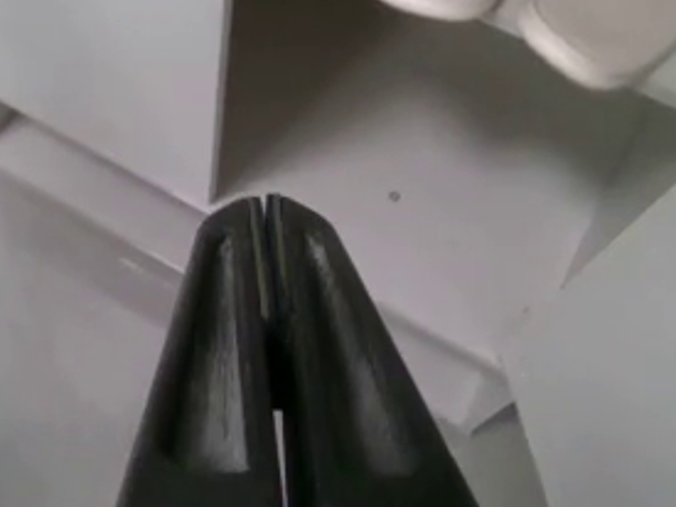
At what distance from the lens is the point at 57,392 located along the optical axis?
75.0 centimetres

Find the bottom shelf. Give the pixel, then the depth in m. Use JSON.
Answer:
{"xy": [411, 148], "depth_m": 0.747}

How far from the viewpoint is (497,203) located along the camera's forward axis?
0.744 m

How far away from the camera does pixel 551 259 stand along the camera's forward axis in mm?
721

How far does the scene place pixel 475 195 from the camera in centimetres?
74.5

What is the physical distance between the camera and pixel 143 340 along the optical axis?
77.4cm

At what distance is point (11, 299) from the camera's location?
0.790 metres
